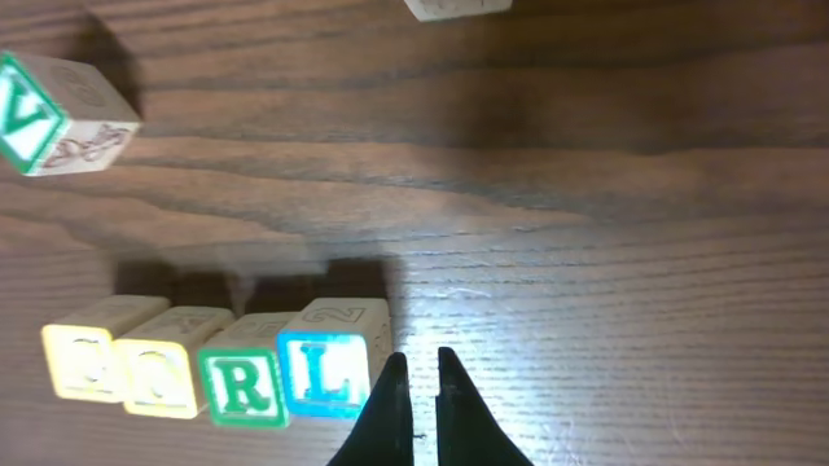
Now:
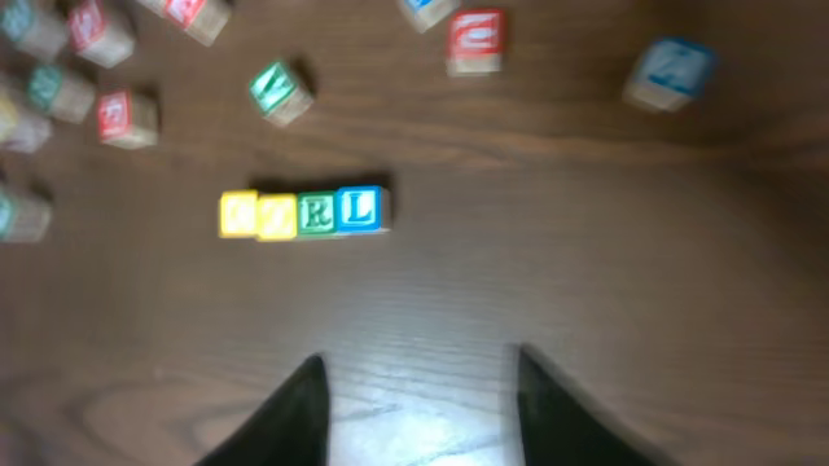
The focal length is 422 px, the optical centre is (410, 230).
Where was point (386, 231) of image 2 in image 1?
hidden
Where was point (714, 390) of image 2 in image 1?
out of view
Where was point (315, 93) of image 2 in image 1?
[140, 100]
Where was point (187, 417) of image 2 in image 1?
out of view
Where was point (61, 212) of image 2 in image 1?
out of view
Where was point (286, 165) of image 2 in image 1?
[126, 244]
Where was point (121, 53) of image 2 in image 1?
out of view
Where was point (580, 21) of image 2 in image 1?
out of view
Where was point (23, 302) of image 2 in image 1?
out of view
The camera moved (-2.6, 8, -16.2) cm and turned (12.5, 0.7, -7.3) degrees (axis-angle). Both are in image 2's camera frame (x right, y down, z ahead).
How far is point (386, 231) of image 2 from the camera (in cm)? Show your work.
In image 1: hidden, so can't triangulate
Estimated depth ≈ 31.5 cm
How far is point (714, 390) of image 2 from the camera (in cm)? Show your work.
In image 1: out of view, so can't triangulate
Estimated depth ≈ 27.0 cm
